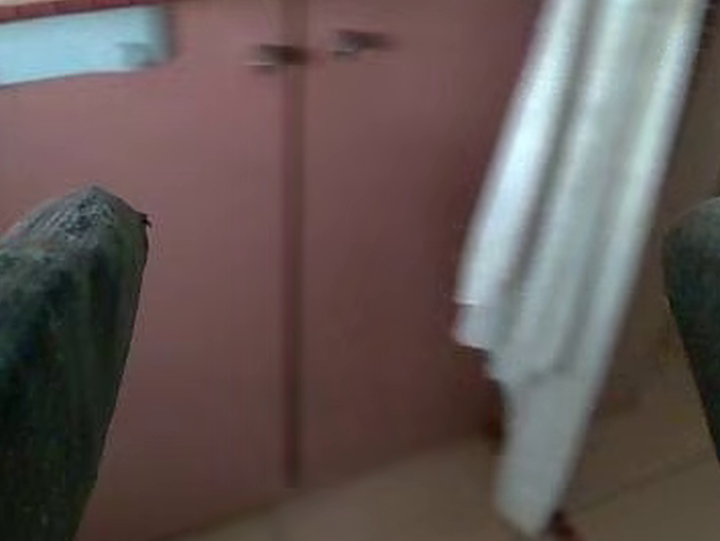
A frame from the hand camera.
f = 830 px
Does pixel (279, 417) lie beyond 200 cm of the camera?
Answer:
Nope.
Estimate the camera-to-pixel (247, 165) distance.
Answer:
63 cm.
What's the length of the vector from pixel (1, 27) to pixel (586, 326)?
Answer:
53 cm.
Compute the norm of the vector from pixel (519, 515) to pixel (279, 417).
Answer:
30 cm.
